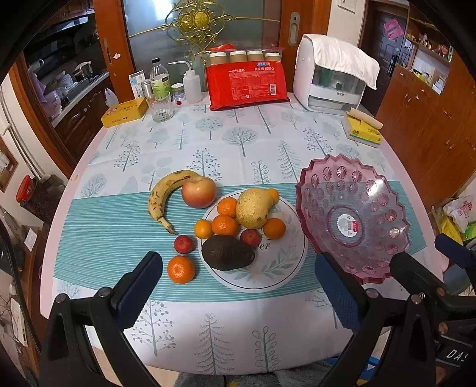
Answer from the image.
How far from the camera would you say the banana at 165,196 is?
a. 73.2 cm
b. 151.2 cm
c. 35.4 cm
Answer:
c.
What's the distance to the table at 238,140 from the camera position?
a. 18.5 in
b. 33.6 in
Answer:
a.
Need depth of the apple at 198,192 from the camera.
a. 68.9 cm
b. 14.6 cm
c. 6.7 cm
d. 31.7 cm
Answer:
d.
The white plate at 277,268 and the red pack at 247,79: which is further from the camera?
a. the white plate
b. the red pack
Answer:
b.
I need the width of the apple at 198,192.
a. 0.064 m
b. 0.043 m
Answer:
a.
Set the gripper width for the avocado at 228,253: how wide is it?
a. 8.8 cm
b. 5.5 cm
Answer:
b.
